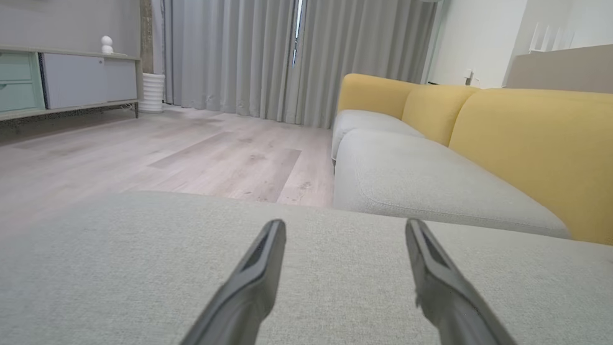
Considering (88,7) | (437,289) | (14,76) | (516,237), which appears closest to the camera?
(437,289)

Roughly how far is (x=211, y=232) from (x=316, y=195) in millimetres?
1208

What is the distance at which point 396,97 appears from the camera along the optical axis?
8.987ft

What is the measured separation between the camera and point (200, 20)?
3645 millimetres

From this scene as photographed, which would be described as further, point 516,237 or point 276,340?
point 516,237

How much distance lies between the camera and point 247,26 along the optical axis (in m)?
3.610

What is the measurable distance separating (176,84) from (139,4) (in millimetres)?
958

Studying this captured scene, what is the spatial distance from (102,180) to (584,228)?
5.840ft

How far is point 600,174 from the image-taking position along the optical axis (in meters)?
0.645

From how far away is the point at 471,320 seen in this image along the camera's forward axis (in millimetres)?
59

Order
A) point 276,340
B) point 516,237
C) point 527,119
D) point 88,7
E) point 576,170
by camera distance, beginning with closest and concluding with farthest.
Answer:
1. point 276,340
2. point 516,237
3. point 576,170
4. point 527,119
5. point 88,7

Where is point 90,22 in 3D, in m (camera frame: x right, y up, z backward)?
(-1.677, 1.170, -2.621)

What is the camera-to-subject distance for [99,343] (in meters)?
0.212

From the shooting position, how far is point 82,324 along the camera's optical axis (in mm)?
227

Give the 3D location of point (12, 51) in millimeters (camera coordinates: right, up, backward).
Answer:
(-1498, 618, -1707)

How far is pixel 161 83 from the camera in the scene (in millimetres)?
3146

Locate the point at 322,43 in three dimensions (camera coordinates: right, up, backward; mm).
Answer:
(189, 1439, -3556)

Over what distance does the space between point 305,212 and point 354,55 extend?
342.5 cm

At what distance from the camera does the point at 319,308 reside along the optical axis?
25.5cm

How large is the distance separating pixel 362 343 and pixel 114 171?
165.6cm

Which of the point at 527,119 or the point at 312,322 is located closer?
the point at 312,322

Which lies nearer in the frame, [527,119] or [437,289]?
[437,289]

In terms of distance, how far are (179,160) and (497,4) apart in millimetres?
2242
